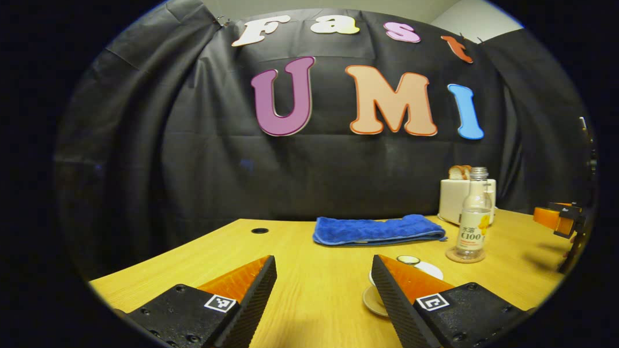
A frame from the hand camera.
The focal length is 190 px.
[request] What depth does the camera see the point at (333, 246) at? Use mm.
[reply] I'd say 388 mm.
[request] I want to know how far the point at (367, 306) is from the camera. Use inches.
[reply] Somewhere near 5.9 in.
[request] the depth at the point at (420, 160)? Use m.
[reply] I'd say 0.569 m.
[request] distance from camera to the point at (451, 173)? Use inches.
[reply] Looks like 19.3 in.
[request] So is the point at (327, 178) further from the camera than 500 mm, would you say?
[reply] yes
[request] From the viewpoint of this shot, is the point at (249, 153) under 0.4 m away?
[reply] no
